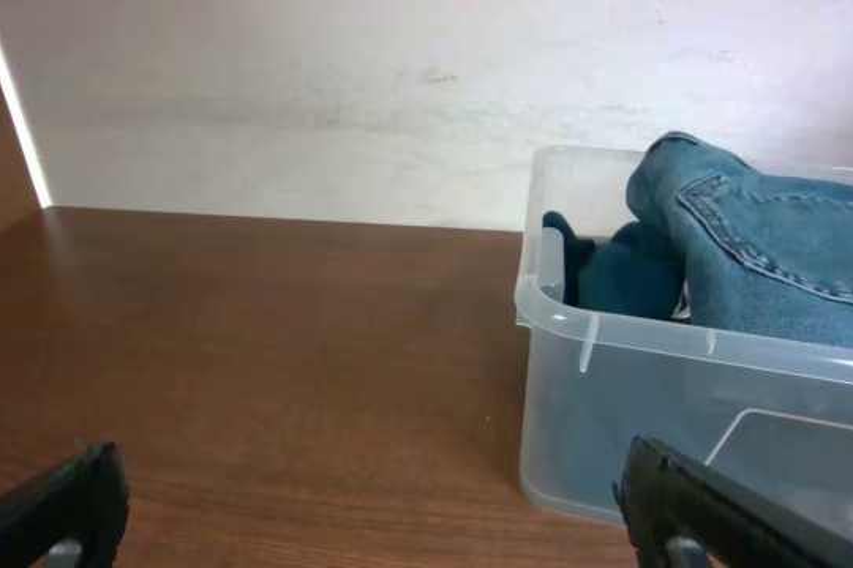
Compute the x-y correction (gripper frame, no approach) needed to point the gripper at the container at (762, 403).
Right 15.4 centimeters and down 5.9 centimeters.
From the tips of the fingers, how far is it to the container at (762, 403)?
~18.8 centimeters.
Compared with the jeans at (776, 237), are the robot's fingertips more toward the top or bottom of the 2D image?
Bottom.
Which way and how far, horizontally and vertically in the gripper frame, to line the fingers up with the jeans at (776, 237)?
Right 21.3 centimeters and down 2.4 centimeters.
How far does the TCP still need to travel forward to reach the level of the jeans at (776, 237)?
~18.6 centimeters.
